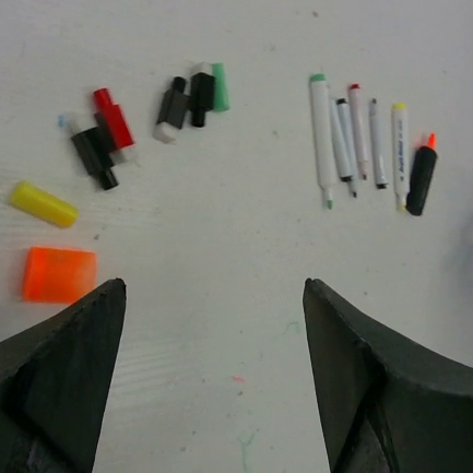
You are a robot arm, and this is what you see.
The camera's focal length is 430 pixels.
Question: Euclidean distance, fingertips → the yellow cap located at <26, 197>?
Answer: 113 millimeters

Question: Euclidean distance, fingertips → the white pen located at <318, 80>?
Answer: 253 millimeters

